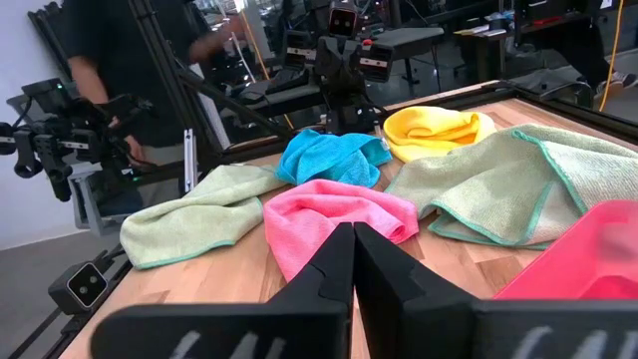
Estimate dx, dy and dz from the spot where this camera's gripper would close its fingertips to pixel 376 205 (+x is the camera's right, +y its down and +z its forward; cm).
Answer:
(5.0, 1.0, 26.8)

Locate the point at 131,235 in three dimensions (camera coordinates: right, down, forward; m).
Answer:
(-0.283, 0.079, 0.468)

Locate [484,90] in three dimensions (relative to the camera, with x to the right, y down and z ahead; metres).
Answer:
(0.382, -0.217, 0.763)

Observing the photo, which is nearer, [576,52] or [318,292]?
[318,292]

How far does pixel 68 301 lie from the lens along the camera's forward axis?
1.233ft

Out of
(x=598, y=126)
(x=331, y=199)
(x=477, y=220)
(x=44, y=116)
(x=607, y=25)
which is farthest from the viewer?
(x=607, y=25)

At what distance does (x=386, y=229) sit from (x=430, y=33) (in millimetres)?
925

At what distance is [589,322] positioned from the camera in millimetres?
35

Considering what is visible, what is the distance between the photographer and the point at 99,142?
2.348ft

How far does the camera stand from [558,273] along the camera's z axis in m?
0.245

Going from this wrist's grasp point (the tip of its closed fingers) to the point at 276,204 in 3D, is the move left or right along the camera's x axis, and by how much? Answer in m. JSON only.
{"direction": "left", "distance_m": 0.073}

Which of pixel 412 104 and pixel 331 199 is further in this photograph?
pixel 412 104

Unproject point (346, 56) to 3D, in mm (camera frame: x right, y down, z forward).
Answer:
(37, -208, 535)

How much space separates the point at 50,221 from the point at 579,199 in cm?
297.1

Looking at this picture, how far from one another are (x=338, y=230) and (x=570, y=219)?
1.095 feet

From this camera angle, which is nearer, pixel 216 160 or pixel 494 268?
pixel 494 268

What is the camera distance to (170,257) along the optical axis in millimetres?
459

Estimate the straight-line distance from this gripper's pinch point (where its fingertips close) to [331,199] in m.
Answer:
0.312

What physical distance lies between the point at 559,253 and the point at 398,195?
226 mm

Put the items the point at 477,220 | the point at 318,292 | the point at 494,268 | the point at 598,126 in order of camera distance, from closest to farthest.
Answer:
the point at 318,292, the point at 494,268, the point at 477,220, the point at 598,126

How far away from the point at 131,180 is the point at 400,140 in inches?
26.74

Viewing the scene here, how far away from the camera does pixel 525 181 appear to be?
1.231ft

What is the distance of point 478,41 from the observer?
7.538ft

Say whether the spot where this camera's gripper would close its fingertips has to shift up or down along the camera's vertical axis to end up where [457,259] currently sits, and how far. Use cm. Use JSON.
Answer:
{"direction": "down", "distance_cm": 6.2}

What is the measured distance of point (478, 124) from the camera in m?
0.527

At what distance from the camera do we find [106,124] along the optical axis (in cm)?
77.2

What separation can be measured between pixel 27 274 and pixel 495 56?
351.8cm
